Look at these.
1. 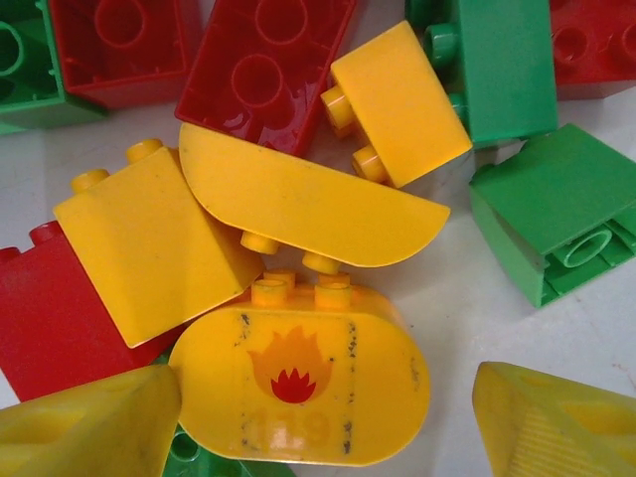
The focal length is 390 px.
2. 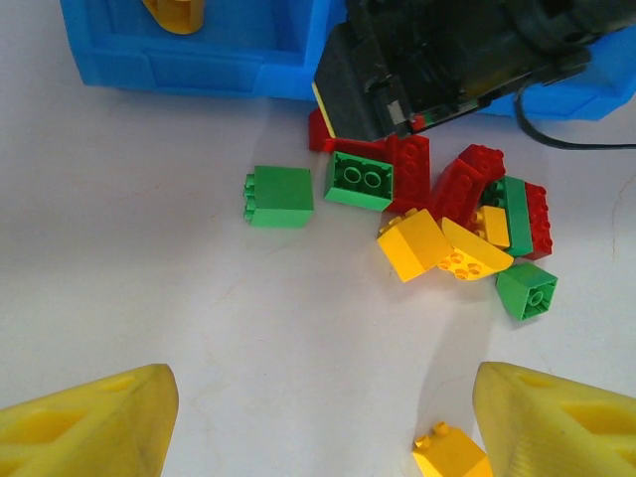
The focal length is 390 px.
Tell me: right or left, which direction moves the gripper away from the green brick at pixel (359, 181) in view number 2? left
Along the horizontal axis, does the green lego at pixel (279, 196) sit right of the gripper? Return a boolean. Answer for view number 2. false
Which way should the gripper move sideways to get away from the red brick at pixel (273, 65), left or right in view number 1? right
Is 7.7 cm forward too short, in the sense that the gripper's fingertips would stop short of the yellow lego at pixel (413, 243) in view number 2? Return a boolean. true
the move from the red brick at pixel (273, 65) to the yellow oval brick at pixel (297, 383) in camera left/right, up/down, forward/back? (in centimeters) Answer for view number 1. right by 0.6 cm; down by 7.5 cm; back by 0.0 cm
